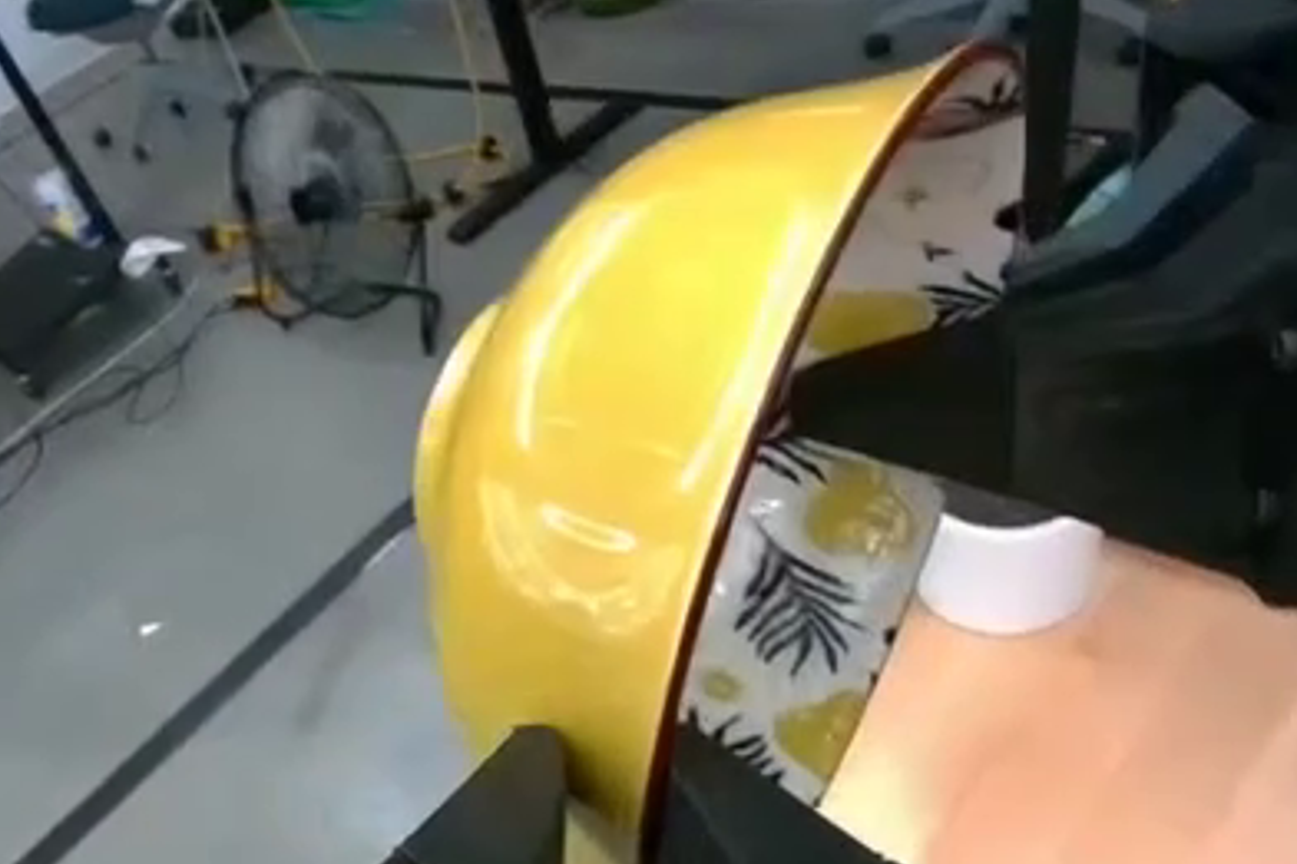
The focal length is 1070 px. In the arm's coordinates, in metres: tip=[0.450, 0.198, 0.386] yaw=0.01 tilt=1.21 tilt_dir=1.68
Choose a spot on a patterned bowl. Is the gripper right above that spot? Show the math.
Patterned bowl: pixel (676, 554)
Going straight down, the gripper lands at: (603, 780)
Offset right in the image ≈ 0.012 m
Offset up in the image ≈ 0.003 m
Image right, in the arm's axes = (cos(yaw), sin(yaw)) = (cos(0.01), sin(0.01)) = (1.000, 0.010)
Image up, in the arm's axes = (-sin(yaw), cos(yaw)) = (-0.010, 1.000)
Move = offset right * image right + offset up * image up = 0.012 * (1.000, 0.010) + 0.003 * (-0.010, 1.000) = (0.012, 0.003) m
New position = tip + move = (0.450, 0.198) + (0.012, 0.003) = (0.462, 0.201) m
Length of the move = sqrt(0.012^2 + 0.003^2) = 0.012 m
Lined up (within 0.02 m)? 0.012 < 0.02, so yes
